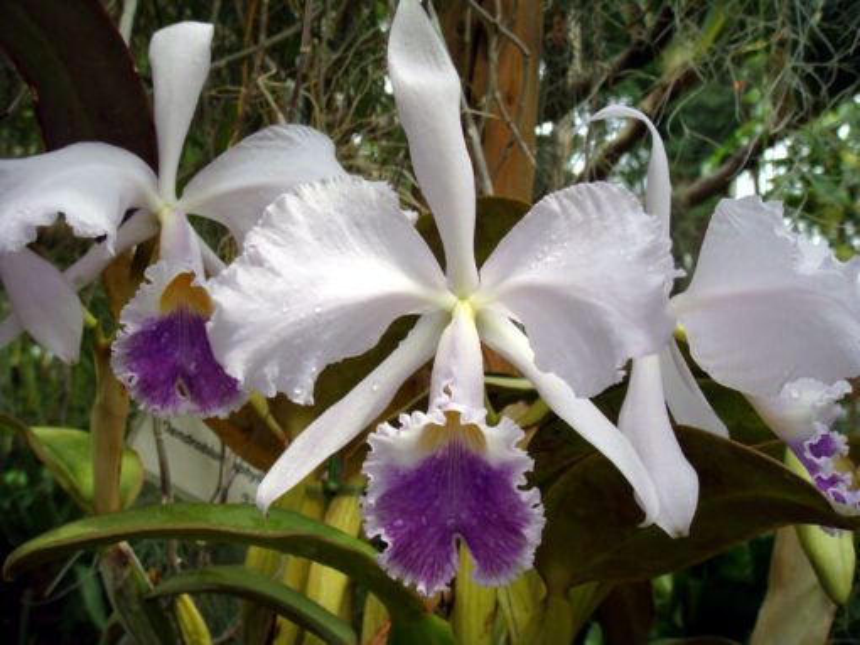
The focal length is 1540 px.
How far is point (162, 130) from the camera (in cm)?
51.7
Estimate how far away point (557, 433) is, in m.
0.495
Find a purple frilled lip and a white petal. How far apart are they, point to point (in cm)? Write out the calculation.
Purple frilled lip: pixel (451, 501), depth: about 42.2 cm
White petal: pixel (319, 285), depth: about 42.0 cm
Difference across the image: about 6.9 cm
Depth difference = 42.2 - 42.0 = 0.2 cm
Straight-line distance = sqrt(difference across the image^2 + depth difference^2) = sqrt(6.9^2 + 0.2^2) = 6.9 cm
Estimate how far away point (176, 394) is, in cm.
47.3
